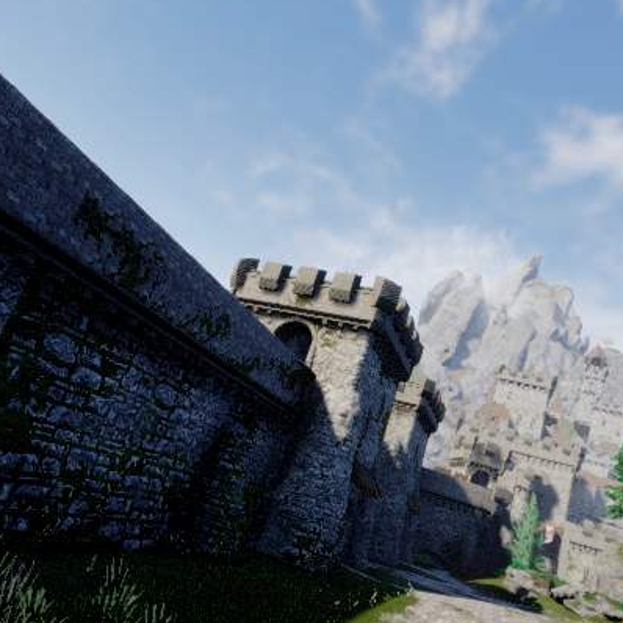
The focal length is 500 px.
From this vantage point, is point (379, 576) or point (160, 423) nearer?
point (160, 423)

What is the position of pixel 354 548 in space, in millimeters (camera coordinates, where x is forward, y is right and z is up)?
(32375, 2976, -16118)

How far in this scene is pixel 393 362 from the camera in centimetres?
3476

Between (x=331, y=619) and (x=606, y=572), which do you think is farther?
(x=606, y=572)

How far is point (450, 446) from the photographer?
230 ft

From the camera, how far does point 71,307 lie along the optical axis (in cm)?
1458

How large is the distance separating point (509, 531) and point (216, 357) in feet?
180

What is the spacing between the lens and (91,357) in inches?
615

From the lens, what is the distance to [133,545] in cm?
1836

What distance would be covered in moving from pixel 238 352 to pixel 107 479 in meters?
7.39

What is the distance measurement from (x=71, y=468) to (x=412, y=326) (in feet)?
79.8

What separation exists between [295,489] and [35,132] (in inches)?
808

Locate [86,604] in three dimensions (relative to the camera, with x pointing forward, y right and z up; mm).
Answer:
(11096, -5022, -6656)

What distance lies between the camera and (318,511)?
85.0 ft

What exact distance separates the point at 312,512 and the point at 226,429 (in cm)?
747

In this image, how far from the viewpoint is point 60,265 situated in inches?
544

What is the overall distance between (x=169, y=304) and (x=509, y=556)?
56789 mm

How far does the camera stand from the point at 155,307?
17.1 m

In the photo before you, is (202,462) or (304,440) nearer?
(202,462)

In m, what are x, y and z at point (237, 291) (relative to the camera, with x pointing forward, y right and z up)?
(34.12, -4.83, 1.11)

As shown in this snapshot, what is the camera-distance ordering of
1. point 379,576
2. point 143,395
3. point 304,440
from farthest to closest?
point 379,576 > point 304,440 > point 143,395

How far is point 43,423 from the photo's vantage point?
14.4 m

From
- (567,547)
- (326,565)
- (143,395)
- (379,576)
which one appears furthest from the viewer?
(567,547)
